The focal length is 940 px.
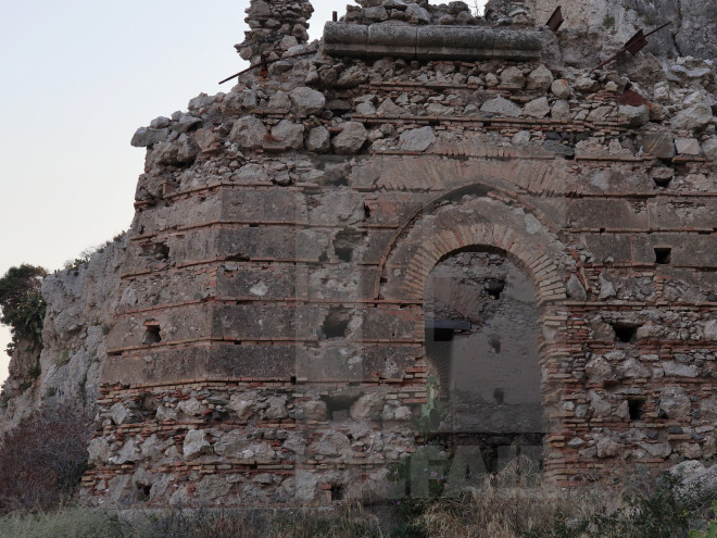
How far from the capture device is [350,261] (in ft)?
31.5

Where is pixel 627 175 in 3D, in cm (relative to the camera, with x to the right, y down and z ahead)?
(288, -100, 988)

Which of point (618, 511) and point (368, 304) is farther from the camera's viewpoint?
point (368, 304)

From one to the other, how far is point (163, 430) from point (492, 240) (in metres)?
3.77

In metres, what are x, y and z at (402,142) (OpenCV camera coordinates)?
(0.47, -1.33, 9.90)

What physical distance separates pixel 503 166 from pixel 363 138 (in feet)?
4.96

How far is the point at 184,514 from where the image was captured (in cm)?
821

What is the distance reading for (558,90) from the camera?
1011cm

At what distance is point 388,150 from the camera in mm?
9870

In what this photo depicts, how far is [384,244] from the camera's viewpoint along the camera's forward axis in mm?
9572

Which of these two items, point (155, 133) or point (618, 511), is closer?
point (618, 511)

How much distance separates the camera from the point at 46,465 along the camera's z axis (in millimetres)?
12183

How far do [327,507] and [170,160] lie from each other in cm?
417

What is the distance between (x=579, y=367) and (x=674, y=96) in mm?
3455

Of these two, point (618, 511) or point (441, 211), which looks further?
point (441, 211)

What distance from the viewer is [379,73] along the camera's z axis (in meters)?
10.2

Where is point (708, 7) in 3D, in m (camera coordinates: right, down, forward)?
(9.67, -7.24, 25.30)

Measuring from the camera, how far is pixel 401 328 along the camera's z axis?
9344 millimetres

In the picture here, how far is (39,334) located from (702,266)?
14.0 meters

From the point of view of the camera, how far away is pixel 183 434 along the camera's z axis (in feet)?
30.1

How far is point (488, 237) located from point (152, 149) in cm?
387
